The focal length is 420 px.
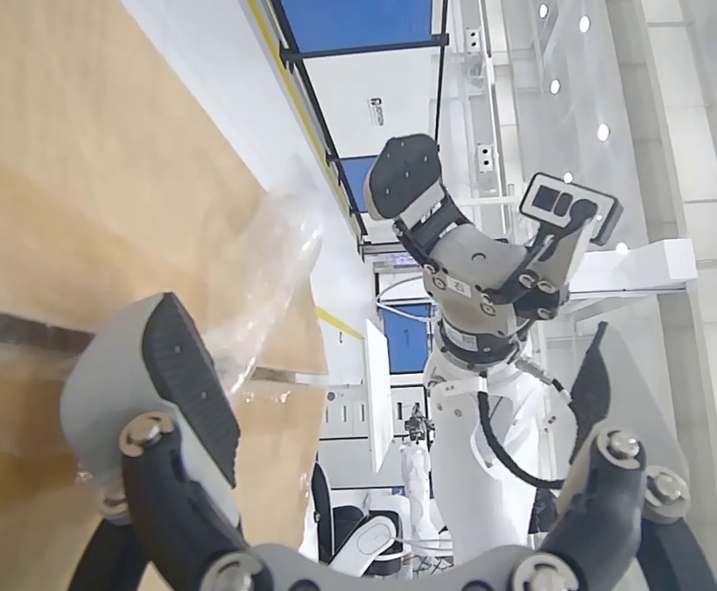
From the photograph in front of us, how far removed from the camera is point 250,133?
245.6cm

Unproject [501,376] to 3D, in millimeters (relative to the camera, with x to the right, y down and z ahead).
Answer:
(106, 60, 301)

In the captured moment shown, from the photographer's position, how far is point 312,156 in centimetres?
392.0

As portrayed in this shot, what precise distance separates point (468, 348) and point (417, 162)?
133 millimetres

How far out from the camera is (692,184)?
4334 mm

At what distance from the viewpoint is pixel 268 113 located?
9.068 ft

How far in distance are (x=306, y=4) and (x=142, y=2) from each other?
1514 millimetres

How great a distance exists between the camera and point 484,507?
32.4cm

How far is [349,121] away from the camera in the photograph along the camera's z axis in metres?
3.846

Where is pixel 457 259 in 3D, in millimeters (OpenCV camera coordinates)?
(62, -23, 260)

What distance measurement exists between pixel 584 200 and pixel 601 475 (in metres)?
0.265

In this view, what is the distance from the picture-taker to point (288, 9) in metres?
2.687

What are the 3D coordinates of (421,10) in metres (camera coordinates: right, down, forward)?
(0.406, -1.862, 2.704)

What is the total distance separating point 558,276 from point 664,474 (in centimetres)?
17.9

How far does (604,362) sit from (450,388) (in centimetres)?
22.8

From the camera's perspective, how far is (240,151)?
229.2 centimetres

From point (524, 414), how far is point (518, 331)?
72 millimetres

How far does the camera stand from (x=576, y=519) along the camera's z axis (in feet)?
0.231
